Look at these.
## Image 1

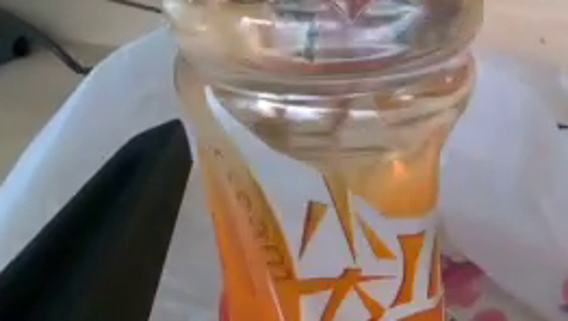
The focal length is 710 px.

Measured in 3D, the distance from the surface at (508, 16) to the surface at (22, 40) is 0.425 m.
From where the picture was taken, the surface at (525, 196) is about 0.323 m away.
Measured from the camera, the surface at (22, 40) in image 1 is 0.676 m away.
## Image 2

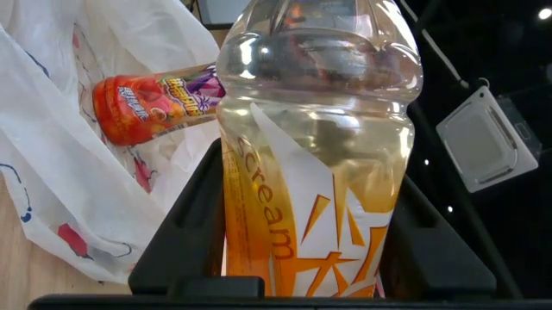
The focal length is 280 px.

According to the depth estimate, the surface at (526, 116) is 2.338 m from the camera.
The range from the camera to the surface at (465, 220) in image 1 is 0.340 m.
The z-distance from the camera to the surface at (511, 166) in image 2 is 2.290 m.
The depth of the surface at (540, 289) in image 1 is 0.309 m.
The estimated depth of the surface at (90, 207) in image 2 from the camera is 0.138 m.
